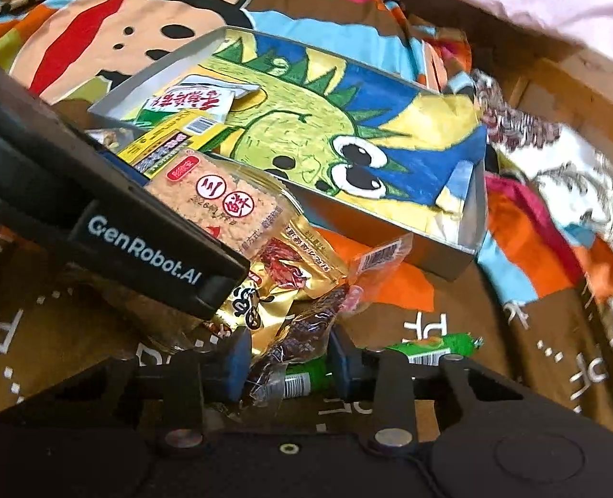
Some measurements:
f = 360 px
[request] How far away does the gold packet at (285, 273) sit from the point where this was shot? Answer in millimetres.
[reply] 198 millimetres
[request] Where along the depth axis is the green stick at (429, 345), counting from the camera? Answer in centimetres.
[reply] 18.2 centimetres
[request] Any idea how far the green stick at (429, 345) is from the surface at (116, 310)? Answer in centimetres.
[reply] 16.6 centimetres
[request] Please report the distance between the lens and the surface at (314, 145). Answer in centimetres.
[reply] 32.9 centimetres
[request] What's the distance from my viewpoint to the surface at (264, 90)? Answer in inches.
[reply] 14.9 inches
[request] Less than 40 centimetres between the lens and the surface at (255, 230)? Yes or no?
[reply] yes
